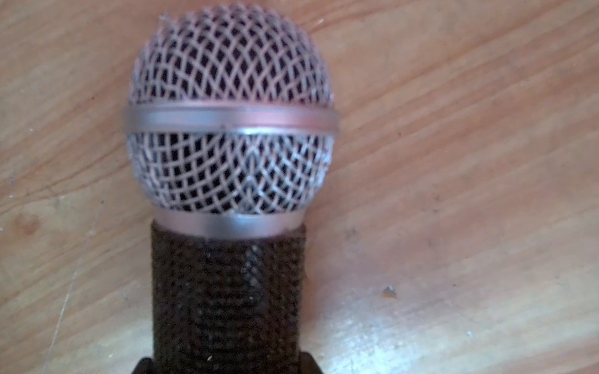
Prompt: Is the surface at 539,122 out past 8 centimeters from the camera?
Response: yes

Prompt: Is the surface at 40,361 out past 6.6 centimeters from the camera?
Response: yes

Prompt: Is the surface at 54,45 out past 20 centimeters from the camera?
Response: no

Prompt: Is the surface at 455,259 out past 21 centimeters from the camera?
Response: no

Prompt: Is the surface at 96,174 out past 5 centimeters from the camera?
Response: yes

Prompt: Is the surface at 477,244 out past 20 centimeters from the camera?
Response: no

